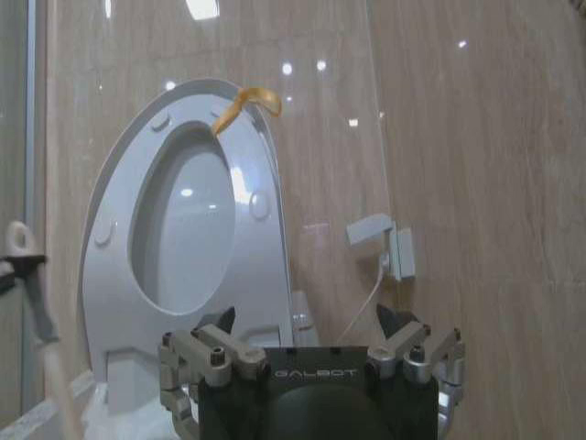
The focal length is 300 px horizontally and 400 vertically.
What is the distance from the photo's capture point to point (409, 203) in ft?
2.366

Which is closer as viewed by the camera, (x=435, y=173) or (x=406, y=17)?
(x=435, y=173)

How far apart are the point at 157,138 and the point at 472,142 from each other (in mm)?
593

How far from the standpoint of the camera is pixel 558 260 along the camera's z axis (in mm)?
305

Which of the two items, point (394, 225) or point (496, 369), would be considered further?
point (394, 225)

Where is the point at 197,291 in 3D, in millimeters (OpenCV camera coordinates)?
(-188, 96, 565)

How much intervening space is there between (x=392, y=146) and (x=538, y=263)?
52.9cm

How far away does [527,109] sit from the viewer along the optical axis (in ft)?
1.089

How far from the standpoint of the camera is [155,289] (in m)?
0.557

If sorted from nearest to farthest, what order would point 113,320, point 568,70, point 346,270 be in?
point 568,70 < point 113,320 < point 346,270

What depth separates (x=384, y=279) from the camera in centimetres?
84.7

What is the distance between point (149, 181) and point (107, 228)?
104 mm

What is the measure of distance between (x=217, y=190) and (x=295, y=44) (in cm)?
53.7

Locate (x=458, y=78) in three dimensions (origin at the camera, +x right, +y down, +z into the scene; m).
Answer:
(0.259, -0.175, 0.468)

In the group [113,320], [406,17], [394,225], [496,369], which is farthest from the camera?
[394,225]

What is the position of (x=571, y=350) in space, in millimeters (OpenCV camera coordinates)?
(280, 96, 297)

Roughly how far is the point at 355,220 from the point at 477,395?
0.479 meters

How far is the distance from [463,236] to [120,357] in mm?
611

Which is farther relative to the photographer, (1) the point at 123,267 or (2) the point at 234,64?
(2) the point at 234,64

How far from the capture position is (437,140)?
0.558 metres

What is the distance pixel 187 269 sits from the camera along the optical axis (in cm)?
58.4

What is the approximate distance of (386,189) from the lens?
2.921 ft

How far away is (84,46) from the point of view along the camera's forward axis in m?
0.978
